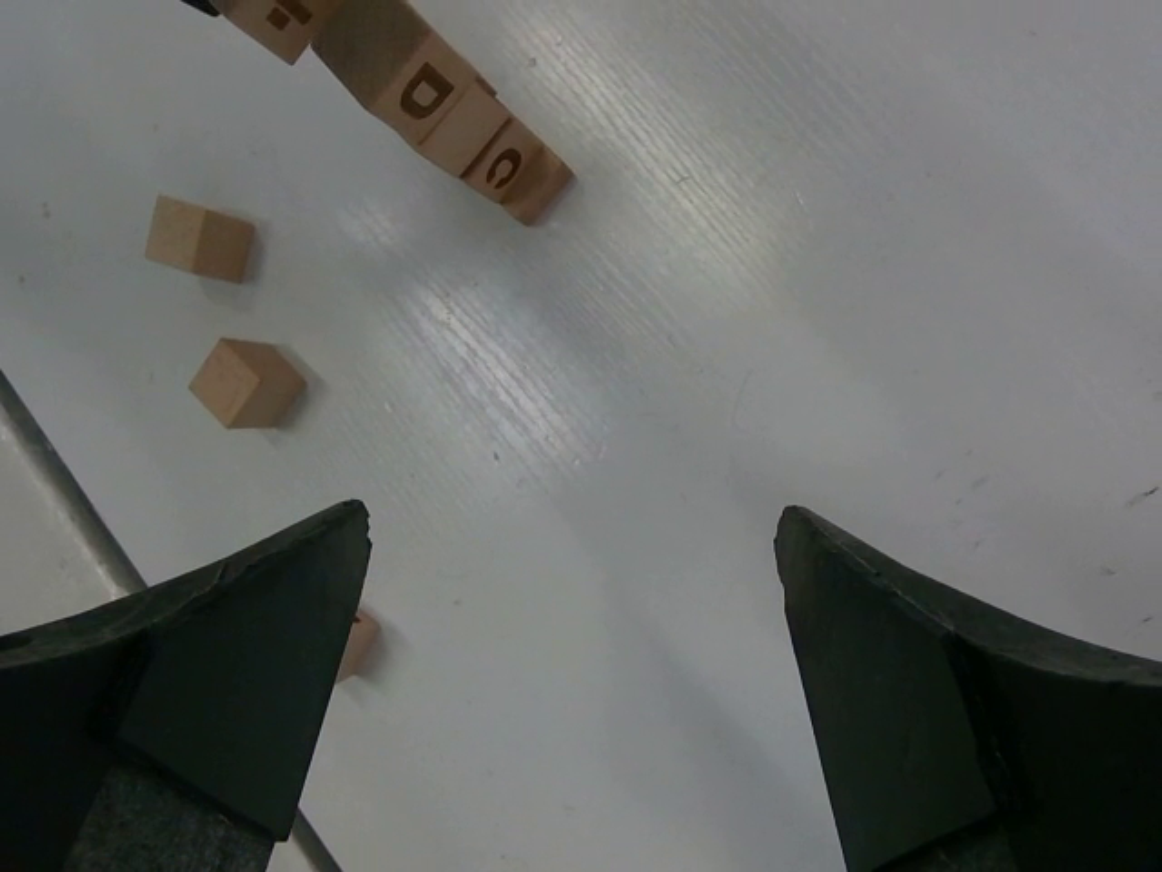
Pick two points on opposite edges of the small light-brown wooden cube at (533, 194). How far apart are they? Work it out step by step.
True span ≈ 2.9 cm
Endpoints: (516, 216), (561, 160)
Apparent span = √((561 - 516)² + (216 - 160)²) = 72 px
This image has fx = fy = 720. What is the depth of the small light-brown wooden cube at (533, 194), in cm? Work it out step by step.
Depth = focal length · true span / apparent span = 720 · 2.9 / 72 = 29.0 cm
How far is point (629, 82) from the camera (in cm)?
29.0
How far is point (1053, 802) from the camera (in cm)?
6.1
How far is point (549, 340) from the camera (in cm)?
30.2
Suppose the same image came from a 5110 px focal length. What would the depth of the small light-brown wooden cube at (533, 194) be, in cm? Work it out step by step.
Depth = focal length · true span / apparent span = 5110 · 2.9 / 72 = 205.8 cm
